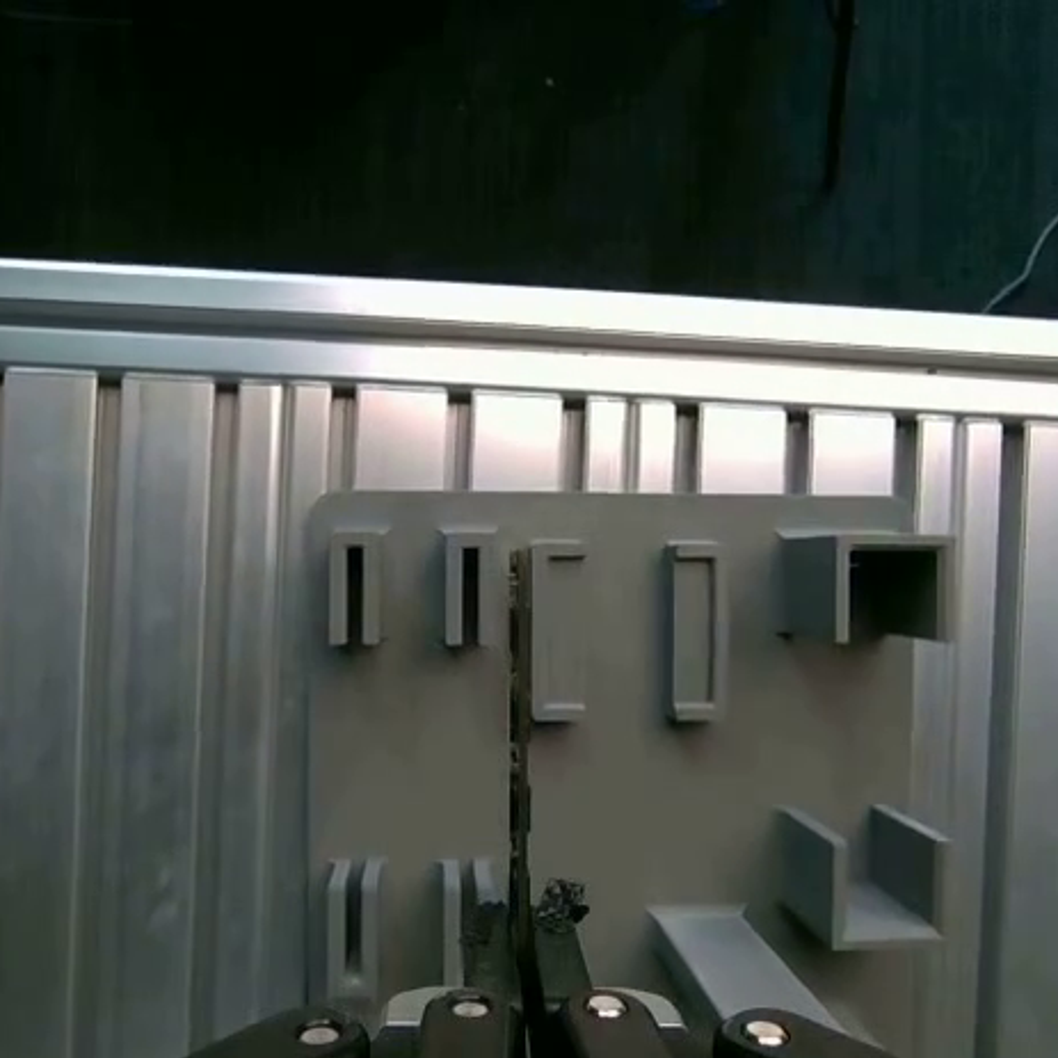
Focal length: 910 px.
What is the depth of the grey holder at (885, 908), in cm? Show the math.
Actual size ≈ 5.0 cm
Opposite edges: (780, 877), (944, 877)
Size in the image = 944 − 780 = 164 px
Depth = focal length × actual size ÷ size in the image = 910 × 5.0 ÷ 164 = 27.7 cm
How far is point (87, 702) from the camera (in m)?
0.303
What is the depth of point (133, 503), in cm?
30.3
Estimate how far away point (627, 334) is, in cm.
31.0
